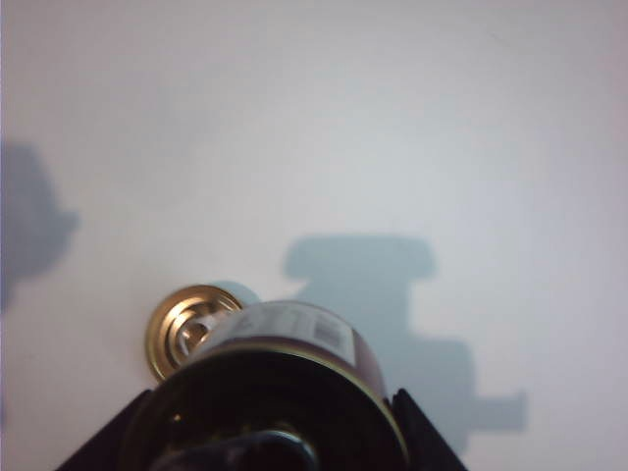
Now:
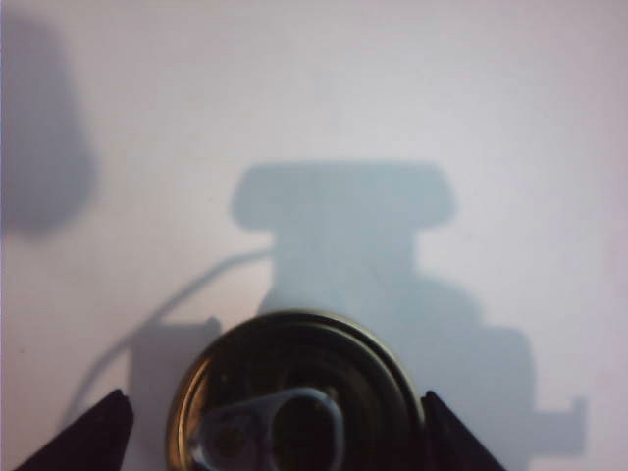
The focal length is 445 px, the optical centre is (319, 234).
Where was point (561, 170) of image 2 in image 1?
[357, 184]
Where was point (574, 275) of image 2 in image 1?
[374, 245]
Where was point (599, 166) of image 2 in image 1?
[379, 178]
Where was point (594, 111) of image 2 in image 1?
[371, 146]
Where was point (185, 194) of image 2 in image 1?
[129, 240]
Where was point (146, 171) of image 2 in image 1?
[103, 231]
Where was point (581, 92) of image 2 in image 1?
[362, 137]
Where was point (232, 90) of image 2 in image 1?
[151, 172]
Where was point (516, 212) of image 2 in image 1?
[334, 214]
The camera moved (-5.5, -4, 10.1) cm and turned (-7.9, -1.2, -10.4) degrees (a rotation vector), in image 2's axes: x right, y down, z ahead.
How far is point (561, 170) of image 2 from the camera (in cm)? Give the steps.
Match in image 1: (357, 184)
Lens distortion: small
Corrected for the turn = (357, 184) rotated by (7.9, 1.2, 10.4) degrees = (382, 129)
Parallax in x = 382 − 561 = -179 px
Pixels from centre = 382 − 319 = 63 px
Depth = (focal length × move right − pixels from centre × move ahead) / parallax = (445 × (-5.5) − 63 × 10.1) / (-179) = (-2447.5 − 636.3) / (-179) = -3083.8 / (-179) = 17.2 cm
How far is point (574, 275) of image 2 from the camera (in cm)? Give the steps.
Match in image 1: (374, 245)
Lens distortion: small
Corrected for the turn = (374, 245) rotated by (7.9, 1.2, 10.4) degrees = (386, 194)
Parallax in x = 386 − 574 = -188 px
Pixels from centre = 386 − 319 = 67 px
Depth = (focal length × move right − pixels from centre × move ahead) / parallax = (445 × (-5.5) − 67 × 10.1) / (-188) = (-2447.5 − 676.7) / (-188) = -3124.2 / (-188) = 16.6 cm
